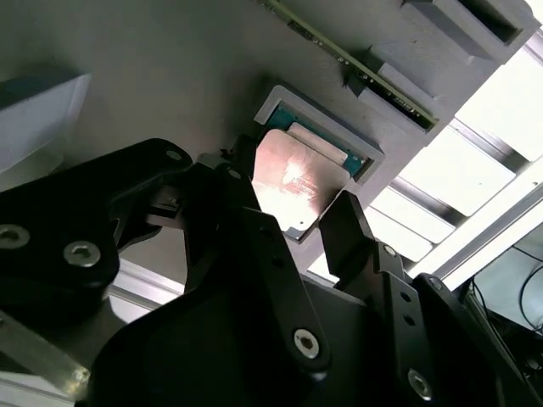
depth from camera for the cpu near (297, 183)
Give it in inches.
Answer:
5.8 inches
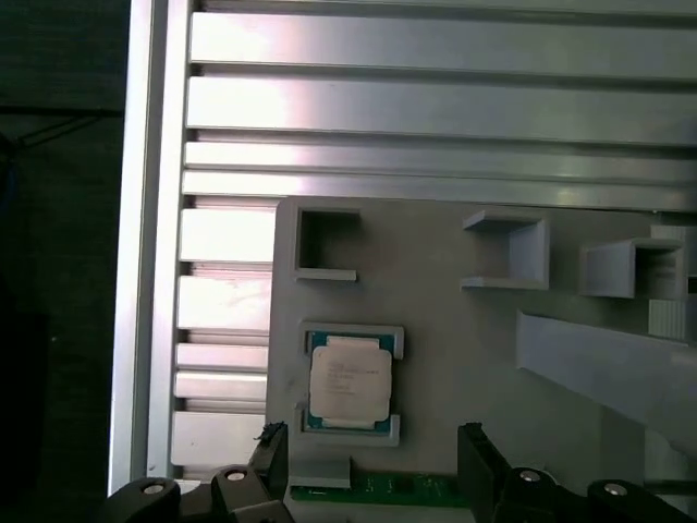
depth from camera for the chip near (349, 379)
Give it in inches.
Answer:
9.1 inches
